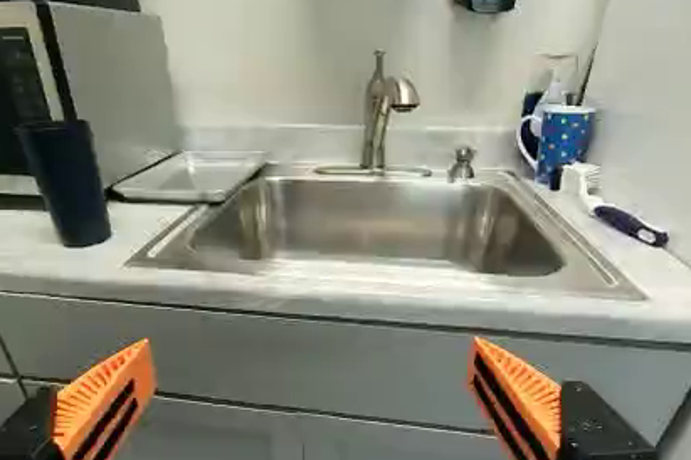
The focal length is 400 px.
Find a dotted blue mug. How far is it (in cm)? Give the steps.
Location: (564, 130)
Edge pixels: (544, 107), (573, 160)
Apparent span = √((573 - 544)² + (160 - 107)²) = 60 px
Actual span ≈ 11.7 cm
Distance = focal length × actual span / apparent span = 400 × 11.7 / 60 = 78.0 cm
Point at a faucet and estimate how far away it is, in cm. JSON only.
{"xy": [399, 93], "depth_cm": 64.9}
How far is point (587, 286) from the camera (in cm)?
46.8
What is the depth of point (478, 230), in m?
0.833
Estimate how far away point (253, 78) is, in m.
0.951
